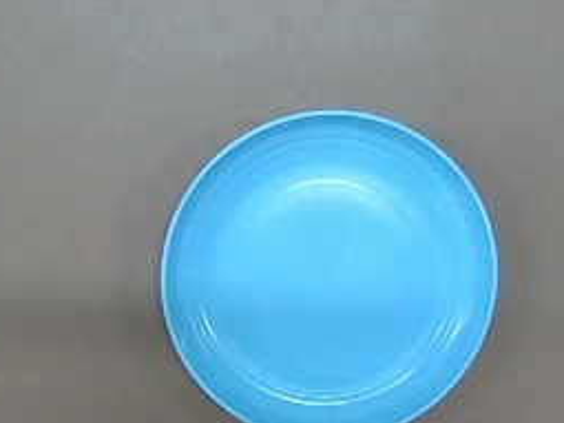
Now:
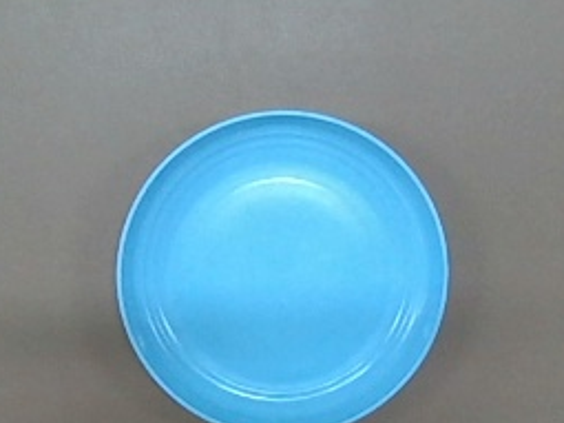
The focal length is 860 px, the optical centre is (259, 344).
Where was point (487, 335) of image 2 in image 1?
[529, 348]
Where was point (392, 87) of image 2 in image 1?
[450, 92]
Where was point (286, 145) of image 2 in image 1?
[340, 145]
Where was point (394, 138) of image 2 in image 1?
[449, 144]
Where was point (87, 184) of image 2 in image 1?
[134, 175]
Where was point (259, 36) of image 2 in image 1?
[319, 33]
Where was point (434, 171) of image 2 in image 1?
[487, 180]
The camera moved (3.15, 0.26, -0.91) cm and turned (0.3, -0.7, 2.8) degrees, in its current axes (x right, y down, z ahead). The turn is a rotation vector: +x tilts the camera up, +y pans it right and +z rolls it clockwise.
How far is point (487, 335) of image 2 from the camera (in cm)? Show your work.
Match in image 1: (529, 348)
Lens distortion: small
With the camera's turn undone = (529, 348) rotated by (-0.3, 0.7, -2.8) degrees = (541, 339)
Parallax in x = 541 - 487 = 54 px
Pixels from centre = 541 - 259 = 282 px
Depth = (focal length × move right - pixels from centre × move ahead) / parallax = (860 × 3.15 - 282 × (-0.91)) / 54 = (2709 - (-256.62)) / 54 = 2965.62 / 54 = 54.9 cm
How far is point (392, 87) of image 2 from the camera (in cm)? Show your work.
Match in image 1: (450, 92)
Lens distortion: small
With the camera's turn undone = (450, 92) rotated by (-0.3, 0.7, -2.8) degrees = (448, 87)
Parallax in x = 448 - 392 = 56 px
Pixels from centre = 448 - 259 = 189 px
Depth = (focal length × move right - pixels from centre × move ahead) / parallax = (860 × 3.15 - 189 × (-0.91)) / 56 = (2709 - (-171.99)) / 56 = 2880.99 / 56 = 51.4 cm
